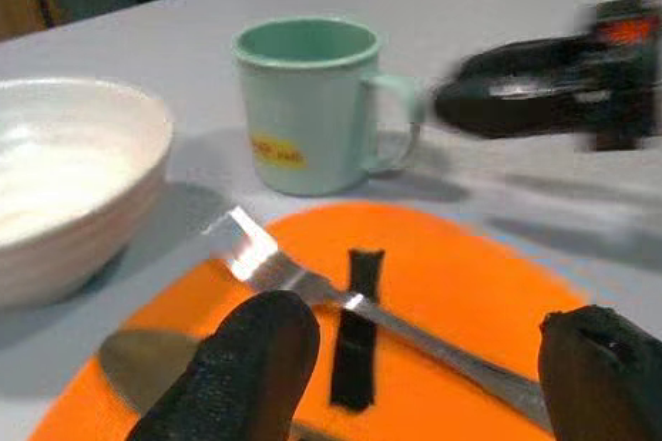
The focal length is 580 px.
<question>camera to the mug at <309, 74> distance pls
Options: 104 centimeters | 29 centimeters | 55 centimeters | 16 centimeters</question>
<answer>29 centimeters</answer>
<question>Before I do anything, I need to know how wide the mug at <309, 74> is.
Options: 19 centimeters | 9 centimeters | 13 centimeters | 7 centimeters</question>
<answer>9 centimeters</answer>
